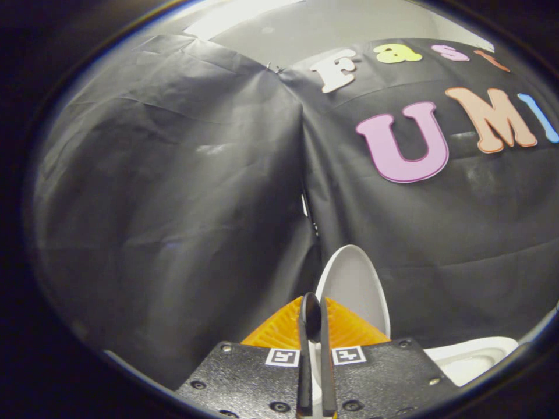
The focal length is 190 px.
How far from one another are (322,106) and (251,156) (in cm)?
45.2

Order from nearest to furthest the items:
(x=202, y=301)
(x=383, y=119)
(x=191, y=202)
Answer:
(x=202, y=301) < (x=191, y=202) < (x=383, y=119)

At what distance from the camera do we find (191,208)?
37.2cm

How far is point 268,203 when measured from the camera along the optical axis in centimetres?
47.3

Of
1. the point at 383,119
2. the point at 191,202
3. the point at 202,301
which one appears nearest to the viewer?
the point at 202,301

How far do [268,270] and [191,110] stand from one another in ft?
1.909

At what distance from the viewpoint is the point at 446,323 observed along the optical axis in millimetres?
275

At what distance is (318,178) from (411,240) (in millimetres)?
365

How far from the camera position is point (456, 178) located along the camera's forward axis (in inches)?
13.20

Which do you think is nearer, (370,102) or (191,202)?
(191,202)

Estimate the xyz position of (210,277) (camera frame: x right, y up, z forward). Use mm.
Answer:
(-143, -150, 331)

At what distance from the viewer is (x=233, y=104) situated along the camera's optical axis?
0.571 metres

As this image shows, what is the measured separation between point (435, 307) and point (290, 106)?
1.005 metres

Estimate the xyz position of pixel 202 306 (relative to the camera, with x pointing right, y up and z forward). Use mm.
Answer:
(-162, -210, 297)

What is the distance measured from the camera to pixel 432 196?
1.262 feet

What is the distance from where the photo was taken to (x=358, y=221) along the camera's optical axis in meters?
0.521

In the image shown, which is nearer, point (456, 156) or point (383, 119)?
point (456, 156)

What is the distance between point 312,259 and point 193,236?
32.2 cm

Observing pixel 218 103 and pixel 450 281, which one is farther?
pixel 218 103

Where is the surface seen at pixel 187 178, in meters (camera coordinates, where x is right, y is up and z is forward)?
(-0.218, 0.081, 0.396)

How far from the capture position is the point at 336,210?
55.6cm

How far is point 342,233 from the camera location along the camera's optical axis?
0.532 m

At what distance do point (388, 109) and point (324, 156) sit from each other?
0.314 meters
